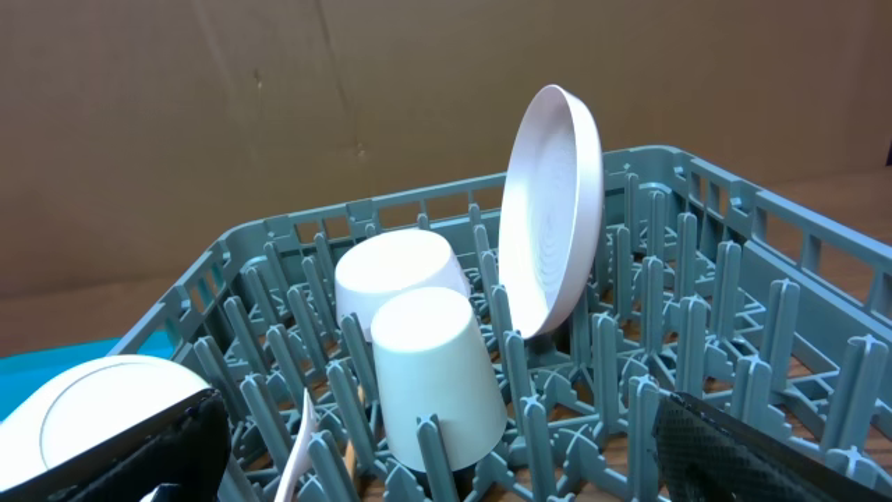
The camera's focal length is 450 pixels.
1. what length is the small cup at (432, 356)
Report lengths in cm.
10.1 centimetres
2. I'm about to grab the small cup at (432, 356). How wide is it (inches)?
2.5 inches
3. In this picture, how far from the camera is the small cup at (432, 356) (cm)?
22.7 centimetres
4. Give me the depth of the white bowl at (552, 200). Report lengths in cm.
35.4 centimetres
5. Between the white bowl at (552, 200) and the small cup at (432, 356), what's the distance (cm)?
18.2 centimetres
